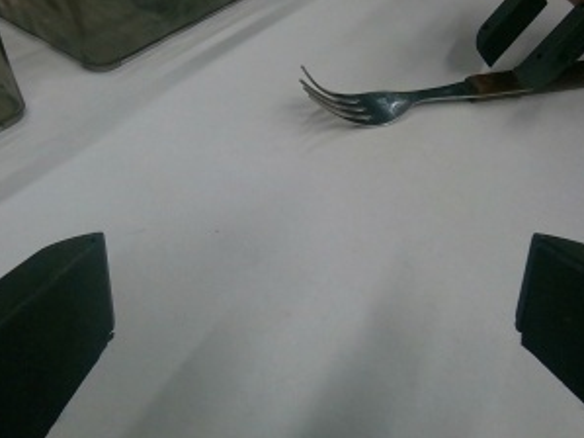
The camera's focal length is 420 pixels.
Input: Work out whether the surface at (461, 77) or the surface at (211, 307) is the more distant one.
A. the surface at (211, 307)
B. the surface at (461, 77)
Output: B.
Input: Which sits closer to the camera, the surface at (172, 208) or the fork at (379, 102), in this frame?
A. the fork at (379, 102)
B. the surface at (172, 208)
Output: B.
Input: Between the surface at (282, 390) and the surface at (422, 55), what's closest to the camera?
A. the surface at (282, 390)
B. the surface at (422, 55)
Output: A.
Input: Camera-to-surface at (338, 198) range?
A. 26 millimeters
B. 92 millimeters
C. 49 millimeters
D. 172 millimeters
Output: D.
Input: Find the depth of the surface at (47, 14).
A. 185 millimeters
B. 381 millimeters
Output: A.
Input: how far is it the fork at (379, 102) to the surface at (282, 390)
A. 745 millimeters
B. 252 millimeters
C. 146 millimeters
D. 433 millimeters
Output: C.
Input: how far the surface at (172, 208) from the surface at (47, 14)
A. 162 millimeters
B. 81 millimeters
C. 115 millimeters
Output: C.
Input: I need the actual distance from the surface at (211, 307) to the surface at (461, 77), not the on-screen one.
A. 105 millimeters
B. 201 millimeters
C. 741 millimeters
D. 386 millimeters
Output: B.
